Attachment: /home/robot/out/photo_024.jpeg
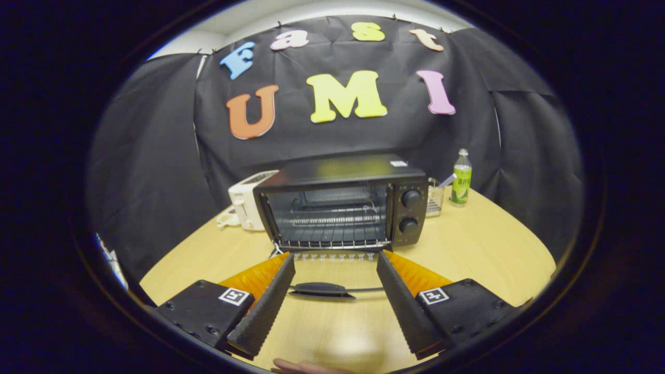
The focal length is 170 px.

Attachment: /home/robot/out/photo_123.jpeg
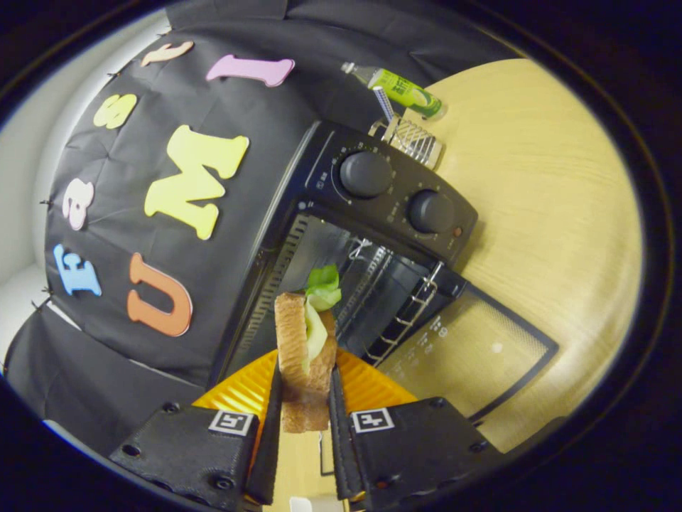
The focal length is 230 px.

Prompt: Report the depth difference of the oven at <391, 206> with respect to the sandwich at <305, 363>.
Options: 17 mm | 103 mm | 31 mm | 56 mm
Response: 31 mm

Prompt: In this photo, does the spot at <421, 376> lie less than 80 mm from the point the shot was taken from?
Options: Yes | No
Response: No

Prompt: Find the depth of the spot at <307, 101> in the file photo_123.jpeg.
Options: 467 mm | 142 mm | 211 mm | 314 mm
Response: 467 mm

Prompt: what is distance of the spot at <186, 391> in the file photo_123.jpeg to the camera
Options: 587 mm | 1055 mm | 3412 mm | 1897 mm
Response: 587 mm

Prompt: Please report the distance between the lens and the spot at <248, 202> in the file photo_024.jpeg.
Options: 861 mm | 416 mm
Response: 416 mm

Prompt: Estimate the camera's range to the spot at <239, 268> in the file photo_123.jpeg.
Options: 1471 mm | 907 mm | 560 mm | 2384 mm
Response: 560 mm

